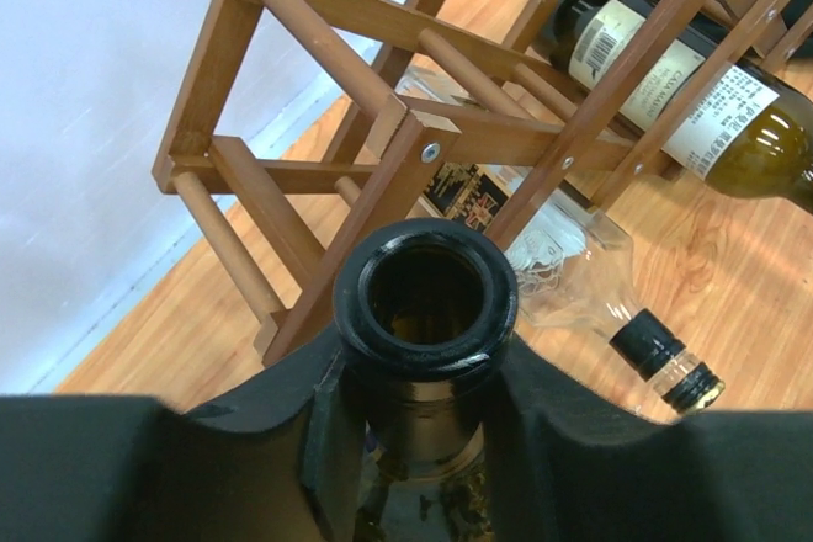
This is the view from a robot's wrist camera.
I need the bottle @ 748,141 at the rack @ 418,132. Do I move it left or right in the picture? left
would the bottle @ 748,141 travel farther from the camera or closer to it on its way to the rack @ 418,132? closer
